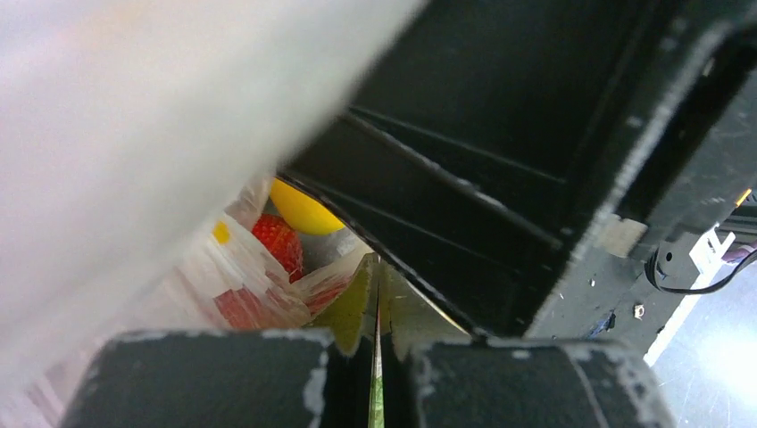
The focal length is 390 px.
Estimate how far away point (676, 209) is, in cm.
7.1
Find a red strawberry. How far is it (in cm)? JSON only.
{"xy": [278, 241], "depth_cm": 15.1}
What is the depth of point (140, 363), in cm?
3.1
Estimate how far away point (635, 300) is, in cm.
25.3
